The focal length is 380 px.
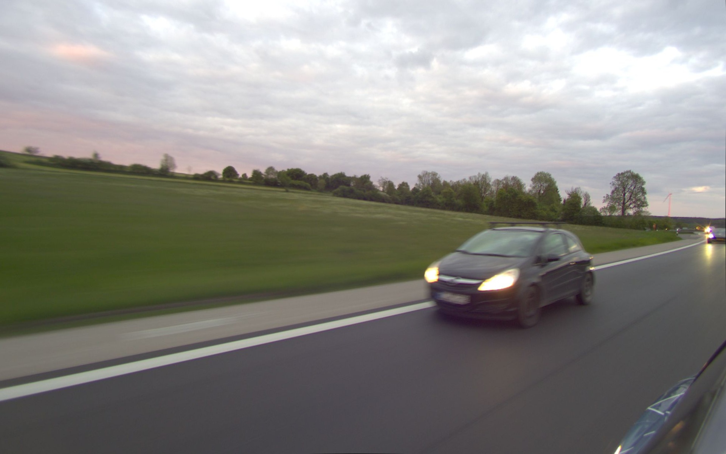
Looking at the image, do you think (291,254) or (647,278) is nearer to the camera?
(647,278)

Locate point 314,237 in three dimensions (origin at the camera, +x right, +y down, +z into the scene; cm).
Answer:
(-256, 80, 2205)

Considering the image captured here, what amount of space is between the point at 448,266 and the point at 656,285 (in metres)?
6.59

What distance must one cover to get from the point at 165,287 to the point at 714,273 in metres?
15.4

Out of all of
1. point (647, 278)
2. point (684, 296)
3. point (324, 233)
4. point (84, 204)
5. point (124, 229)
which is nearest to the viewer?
point (684, 296)

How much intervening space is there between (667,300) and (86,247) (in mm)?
16585

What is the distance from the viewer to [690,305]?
7.02 m

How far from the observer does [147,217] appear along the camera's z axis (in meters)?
22.5

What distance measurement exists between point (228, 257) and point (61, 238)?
656 cm

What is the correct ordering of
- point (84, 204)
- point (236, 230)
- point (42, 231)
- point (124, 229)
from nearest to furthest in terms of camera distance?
1. point (42, 231)
2. point (124, 229)
3. point (236, 230)
4. point (84, 204)

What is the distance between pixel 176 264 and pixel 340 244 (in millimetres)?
8263

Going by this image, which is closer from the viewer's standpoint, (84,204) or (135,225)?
(135,225)

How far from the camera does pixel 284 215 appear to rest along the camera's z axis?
127ft

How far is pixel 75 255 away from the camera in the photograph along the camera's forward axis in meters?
11.5

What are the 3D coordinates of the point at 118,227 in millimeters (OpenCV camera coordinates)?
(-11775, 222, 18464)

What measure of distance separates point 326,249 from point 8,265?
10.9 metres

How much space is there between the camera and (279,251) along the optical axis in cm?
1590

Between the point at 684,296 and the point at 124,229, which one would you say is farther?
the point at 124,229

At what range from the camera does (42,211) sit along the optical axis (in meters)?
21.9

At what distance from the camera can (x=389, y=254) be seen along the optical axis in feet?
58.8

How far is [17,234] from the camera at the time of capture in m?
13.8

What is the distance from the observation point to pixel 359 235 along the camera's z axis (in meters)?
25.0

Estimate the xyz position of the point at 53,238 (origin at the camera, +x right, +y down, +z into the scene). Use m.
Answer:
(-11.71, 0.58, 14.41)
